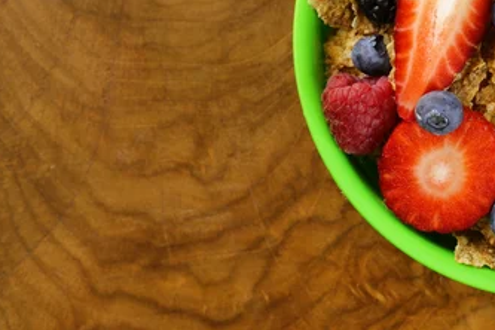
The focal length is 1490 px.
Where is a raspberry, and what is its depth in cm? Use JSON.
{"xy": [358, 112], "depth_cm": 45.2}
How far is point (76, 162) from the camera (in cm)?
53.7
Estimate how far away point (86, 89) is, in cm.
53.7
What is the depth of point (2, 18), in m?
0.540
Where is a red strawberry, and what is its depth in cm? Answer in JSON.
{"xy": [437, 23], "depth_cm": 44.2}
